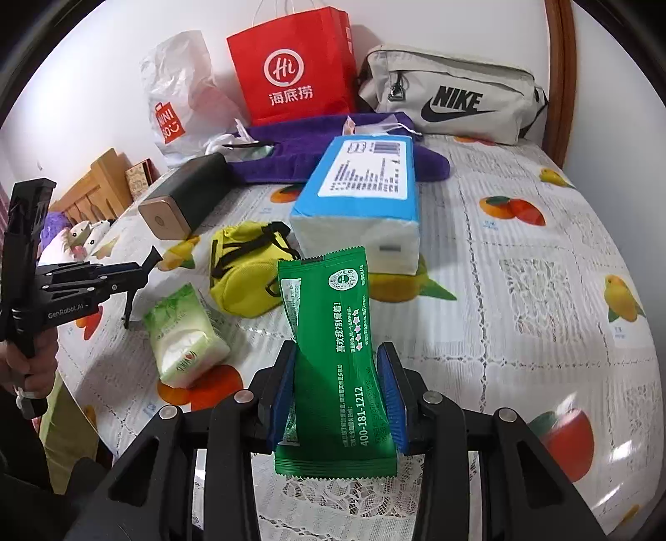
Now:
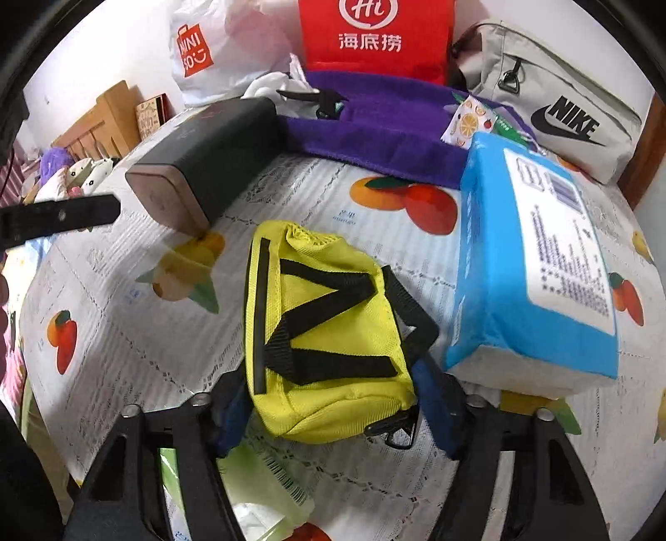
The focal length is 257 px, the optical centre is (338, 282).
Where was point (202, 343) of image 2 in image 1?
[185, 283]
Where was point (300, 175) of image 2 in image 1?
[243, 196]
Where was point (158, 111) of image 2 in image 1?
[145, 174]
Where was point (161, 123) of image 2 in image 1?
[149, 184]
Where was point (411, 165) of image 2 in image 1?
[305, 172]
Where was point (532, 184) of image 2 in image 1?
[355, 151]
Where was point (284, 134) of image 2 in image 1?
[232, 173]
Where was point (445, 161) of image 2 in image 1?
hidden
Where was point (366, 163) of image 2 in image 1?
[280, 180]
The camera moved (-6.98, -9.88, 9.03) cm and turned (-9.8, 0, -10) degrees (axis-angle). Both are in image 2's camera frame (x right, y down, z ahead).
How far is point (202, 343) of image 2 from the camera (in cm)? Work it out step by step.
Match in image 1: (185, 283)
Lens distortion: too large to triangulate
Depth by eye ≈ 13.0 cm
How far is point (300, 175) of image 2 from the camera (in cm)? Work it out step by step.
Match in image 1: (243, 196)
Lens distortion: too large to triangulate
Depth by eye ≈ 20.1 cm
